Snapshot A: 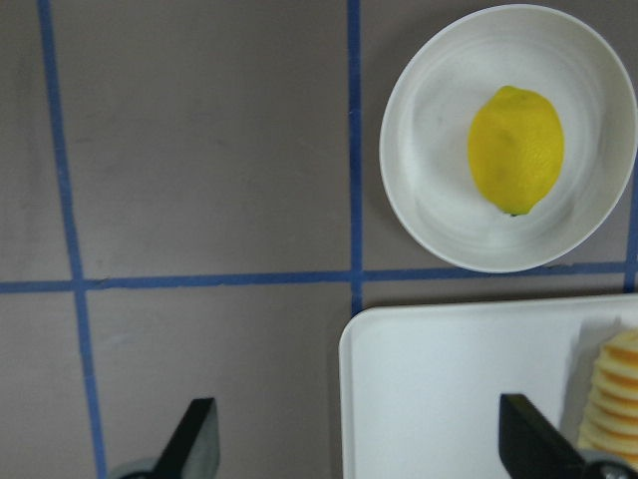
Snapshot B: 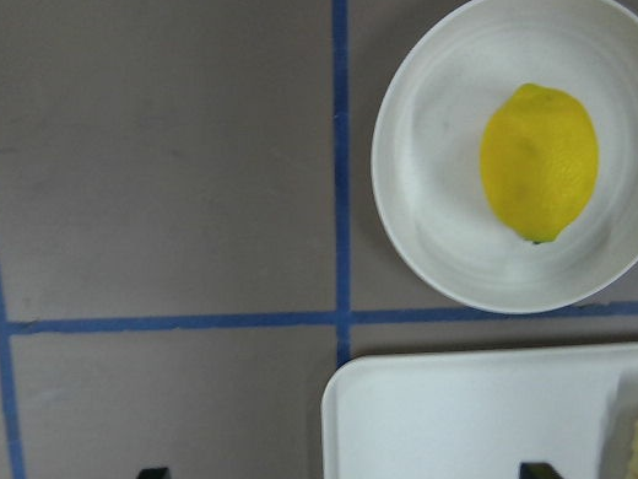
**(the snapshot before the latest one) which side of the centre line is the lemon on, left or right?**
right

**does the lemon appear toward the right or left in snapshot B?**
right

